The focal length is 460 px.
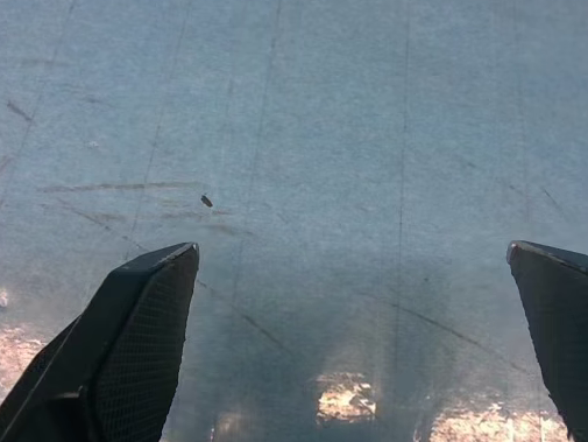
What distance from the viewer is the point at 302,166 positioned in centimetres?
15.5

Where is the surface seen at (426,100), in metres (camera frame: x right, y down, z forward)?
(0.050, -0.045, 0.169)

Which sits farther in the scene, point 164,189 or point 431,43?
point 431,43

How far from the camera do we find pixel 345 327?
14.0 cm

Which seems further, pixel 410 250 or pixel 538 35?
pixel 538 35

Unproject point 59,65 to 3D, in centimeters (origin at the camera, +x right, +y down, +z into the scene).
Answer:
(-8.2, -5.4, 15.9)

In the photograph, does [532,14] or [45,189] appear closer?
[45,189]

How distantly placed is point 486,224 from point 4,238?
0.503 ft

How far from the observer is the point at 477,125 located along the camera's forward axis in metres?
0.167

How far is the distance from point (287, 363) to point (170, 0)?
0.139 m

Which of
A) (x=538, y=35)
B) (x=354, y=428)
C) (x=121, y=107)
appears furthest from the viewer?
(x=538, y=35)

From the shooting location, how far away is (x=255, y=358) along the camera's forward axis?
0.135 metres

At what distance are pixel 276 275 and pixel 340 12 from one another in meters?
0.108

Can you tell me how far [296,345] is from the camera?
13.7 cm

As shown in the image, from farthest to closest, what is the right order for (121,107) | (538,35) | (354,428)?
(538,35) > (121,107) > (354,428)

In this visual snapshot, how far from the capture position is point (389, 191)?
0.155 meters

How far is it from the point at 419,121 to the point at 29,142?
134 millimetres

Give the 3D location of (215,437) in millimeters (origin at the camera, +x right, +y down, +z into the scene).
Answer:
(-21, 59, 127)

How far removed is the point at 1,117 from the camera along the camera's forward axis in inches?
5.95

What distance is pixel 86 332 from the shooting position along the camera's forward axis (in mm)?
67

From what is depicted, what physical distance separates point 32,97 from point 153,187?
2.12 inches

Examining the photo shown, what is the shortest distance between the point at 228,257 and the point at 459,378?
0.258 ft

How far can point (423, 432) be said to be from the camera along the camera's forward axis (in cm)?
13.2
